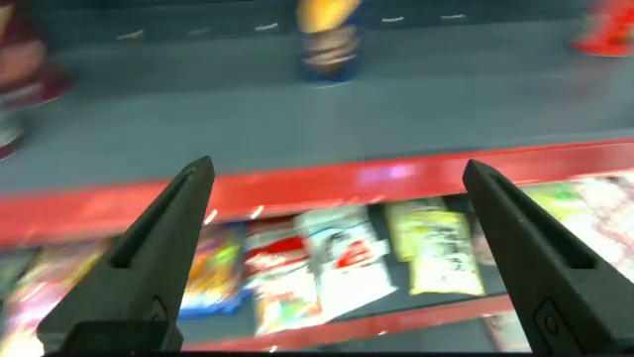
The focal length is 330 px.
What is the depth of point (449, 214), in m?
0.746
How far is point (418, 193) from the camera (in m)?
0.319
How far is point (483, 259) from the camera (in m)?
0.692
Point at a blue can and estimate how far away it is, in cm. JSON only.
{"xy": [329, 18], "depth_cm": 33.8}
